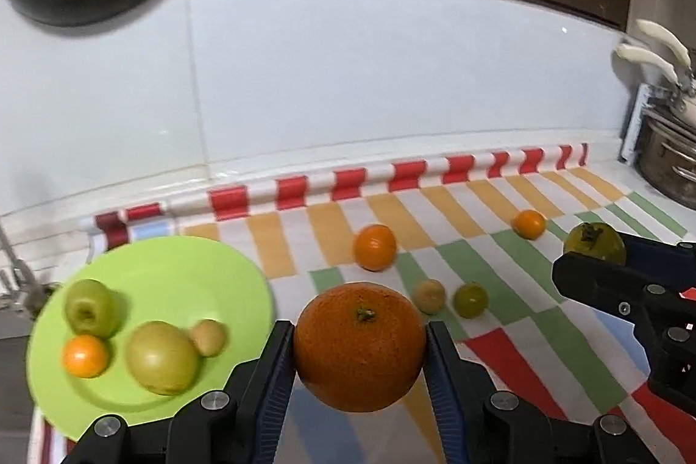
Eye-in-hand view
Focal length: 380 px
Question: Moving the large round orange at (358, 350) only sideways to close the gap with the green apple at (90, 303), does it go left or right?
1. right 2. left
Answer: 2.

Question: Suppose a detector swapped the horizontal pixel positions of the green apple and the large round orange at (358, 350), with x growing rightward. Would the x-value it gives the green apple be too large or too small?
1. too small 2. too large
Answer: 2.

Question: If I flick the lime-green plastic plate at (181, 281) sideways toward whichever left-or-right border of the image is farthest, does it go left or right?
1. right 2. left
Answer: 1.

Question: Would the large round orange at (358, 350) take up more of the picture if it were relocated to the green apple's position?
1. no 2. yes
Answer: 1.

Question: After a top-bottom mirror of this image, would the part of the lime-green plastic plate at (181, 281) sit in the right or left half?
1. right 2. left
Answer: 2.

Question: Moving the green apple and the large round orange at (358, 350) only sideways so that one eclipses the other as seen from the camera, which gets eclipsed, the large round orange at (358, 350) or the green apple?
1. the large round orange 2. the green apple
Answer: 2.

